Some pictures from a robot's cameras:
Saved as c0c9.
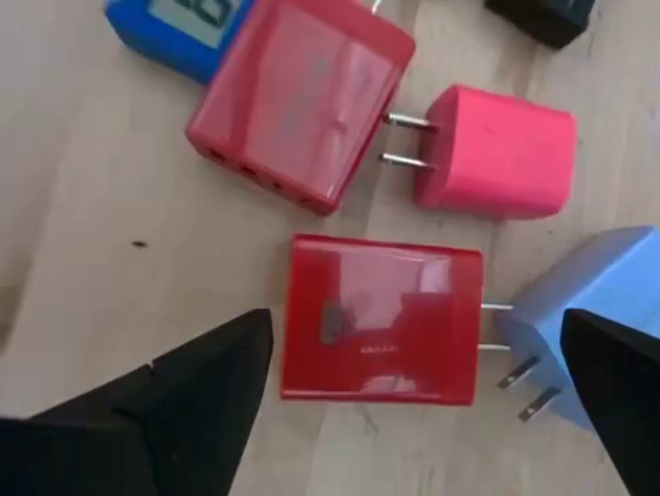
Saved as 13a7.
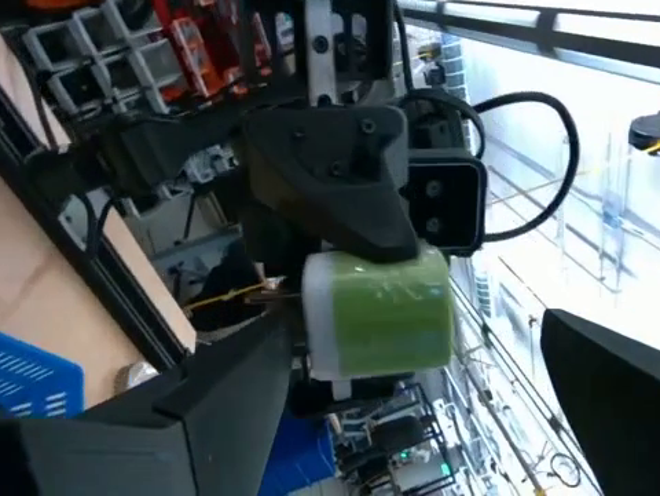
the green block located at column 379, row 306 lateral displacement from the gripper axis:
left: 0.009m
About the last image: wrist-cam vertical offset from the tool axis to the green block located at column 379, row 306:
up: 0.010m
